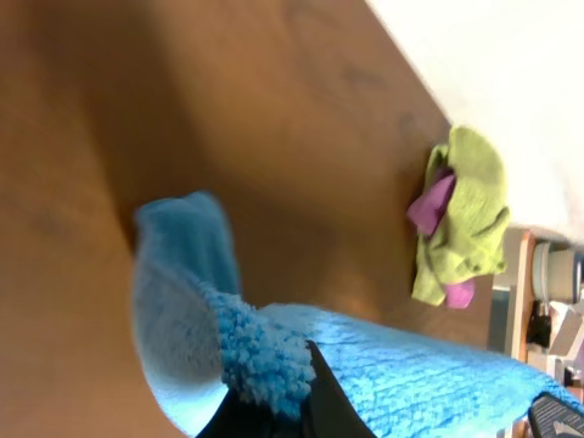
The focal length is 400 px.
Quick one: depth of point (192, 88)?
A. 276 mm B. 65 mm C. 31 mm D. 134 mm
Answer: A
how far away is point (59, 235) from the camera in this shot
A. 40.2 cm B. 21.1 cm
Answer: B
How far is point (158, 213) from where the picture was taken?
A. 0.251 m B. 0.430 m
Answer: A
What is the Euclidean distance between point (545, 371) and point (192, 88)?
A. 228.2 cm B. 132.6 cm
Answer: B
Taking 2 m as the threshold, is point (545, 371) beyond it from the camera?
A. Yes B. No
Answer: B
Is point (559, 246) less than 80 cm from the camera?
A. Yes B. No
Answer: B
